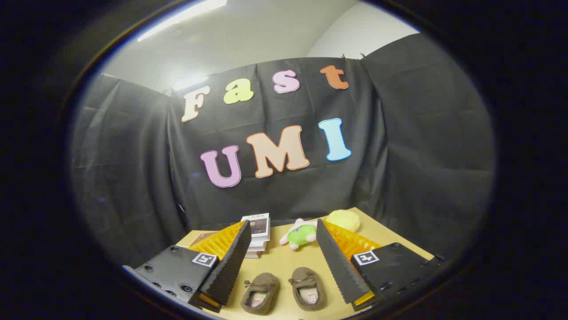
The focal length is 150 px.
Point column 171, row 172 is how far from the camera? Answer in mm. 887
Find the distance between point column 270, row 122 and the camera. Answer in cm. 91
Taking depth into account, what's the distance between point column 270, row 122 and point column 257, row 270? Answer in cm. 93
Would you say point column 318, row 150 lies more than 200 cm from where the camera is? no
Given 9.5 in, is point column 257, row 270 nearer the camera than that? no
